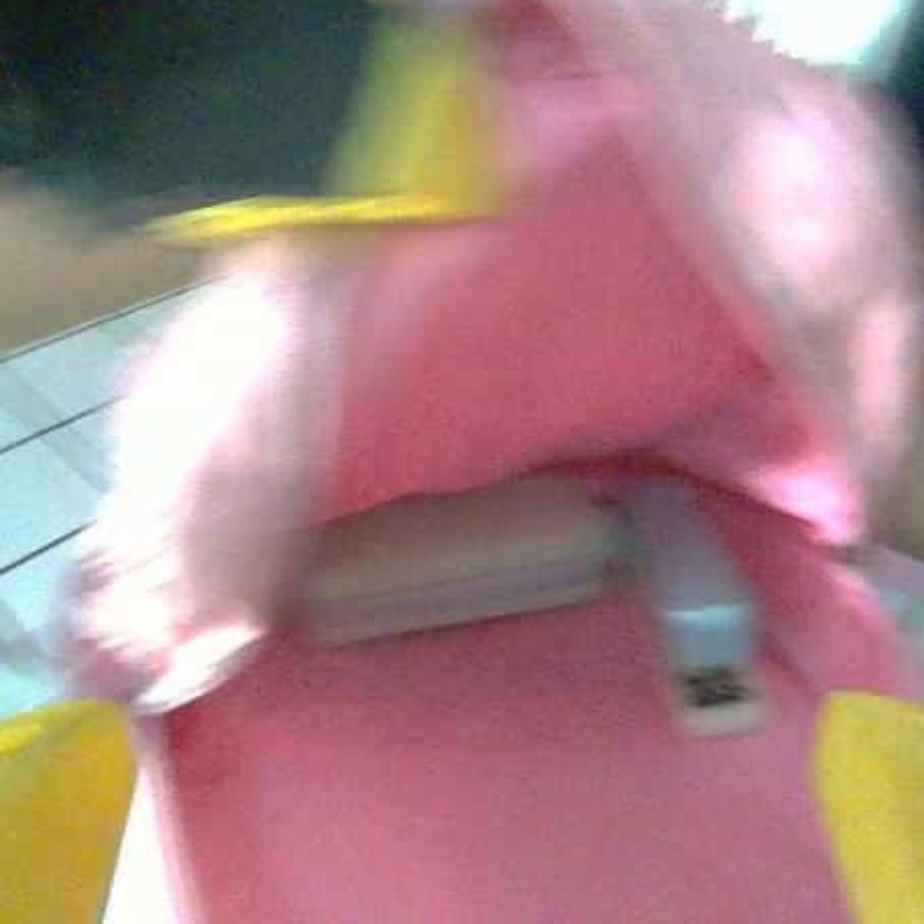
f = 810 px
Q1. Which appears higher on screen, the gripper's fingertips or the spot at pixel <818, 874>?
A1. the gripper's fingertips

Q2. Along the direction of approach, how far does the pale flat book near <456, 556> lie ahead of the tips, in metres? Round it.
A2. 0.21 m

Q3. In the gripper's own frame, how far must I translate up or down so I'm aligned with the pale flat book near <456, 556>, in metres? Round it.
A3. 0.12 m down

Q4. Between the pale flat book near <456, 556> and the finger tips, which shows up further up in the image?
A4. the pale flat book near <456, 556>

